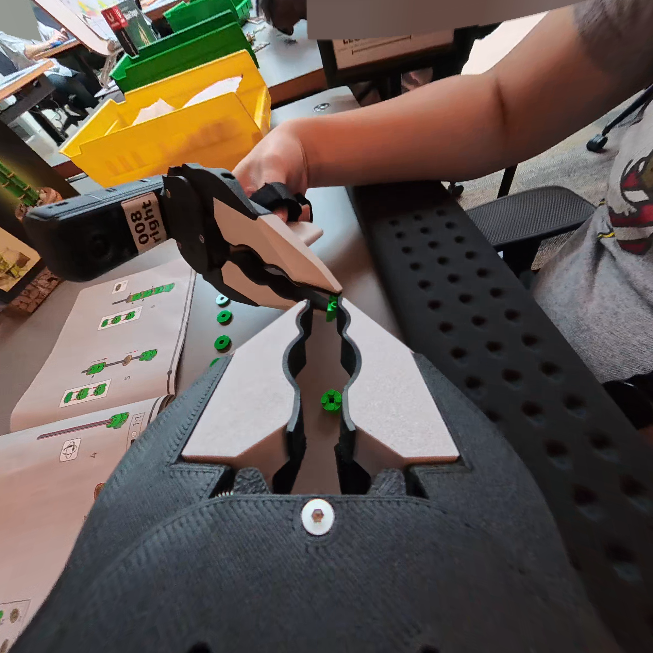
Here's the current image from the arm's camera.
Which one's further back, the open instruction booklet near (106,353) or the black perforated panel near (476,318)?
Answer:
the open instruction booklet
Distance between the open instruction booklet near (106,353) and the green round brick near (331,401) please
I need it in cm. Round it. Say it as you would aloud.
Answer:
twenty-six centimetres
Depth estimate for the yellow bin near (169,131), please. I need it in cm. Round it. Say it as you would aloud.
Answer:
thirty-nine centimetres
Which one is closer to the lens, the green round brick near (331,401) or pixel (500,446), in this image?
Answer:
pixel (500,446)
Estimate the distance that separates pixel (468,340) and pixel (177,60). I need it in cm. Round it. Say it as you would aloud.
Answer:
seventy-eight centimetres
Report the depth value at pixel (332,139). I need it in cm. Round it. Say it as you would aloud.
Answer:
twenty-five centimetres
